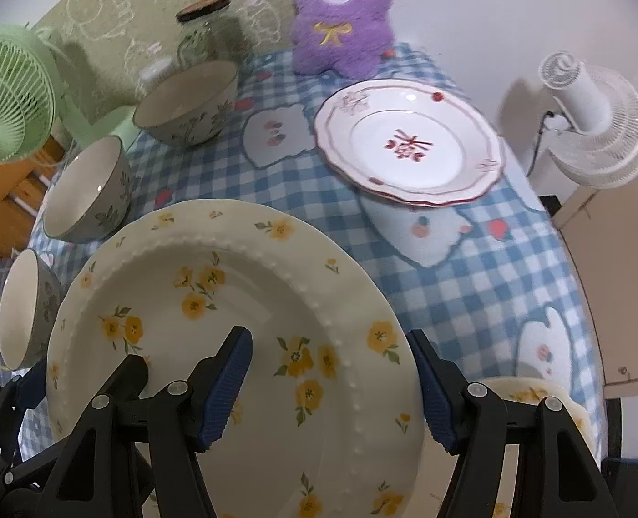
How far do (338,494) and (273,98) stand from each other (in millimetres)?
372

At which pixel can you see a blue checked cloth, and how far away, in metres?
(488, 276), 0.191 metres

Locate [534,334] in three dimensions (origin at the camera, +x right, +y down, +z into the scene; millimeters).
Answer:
(169, 59, 167)

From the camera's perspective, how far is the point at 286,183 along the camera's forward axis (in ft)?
0.804

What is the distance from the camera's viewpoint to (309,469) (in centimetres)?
9.4

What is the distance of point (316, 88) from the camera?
297 mm

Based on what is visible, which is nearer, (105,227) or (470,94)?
(105,227)

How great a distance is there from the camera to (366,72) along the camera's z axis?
298 mm

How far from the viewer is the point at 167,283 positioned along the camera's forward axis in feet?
0.435

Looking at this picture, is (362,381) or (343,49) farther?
(343,49)

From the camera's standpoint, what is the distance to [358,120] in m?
0.258

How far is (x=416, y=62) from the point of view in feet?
1.055

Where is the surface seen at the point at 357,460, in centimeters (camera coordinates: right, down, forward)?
(1.3, 6.9, 7.8)

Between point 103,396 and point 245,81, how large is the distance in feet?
1.327

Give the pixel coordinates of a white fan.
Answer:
(593, 127)

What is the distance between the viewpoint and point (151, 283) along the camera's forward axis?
131 mm

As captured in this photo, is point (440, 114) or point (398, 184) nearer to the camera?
point (398, 184)

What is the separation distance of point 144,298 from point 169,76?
1.139 ft

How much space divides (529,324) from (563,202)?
121.6cm
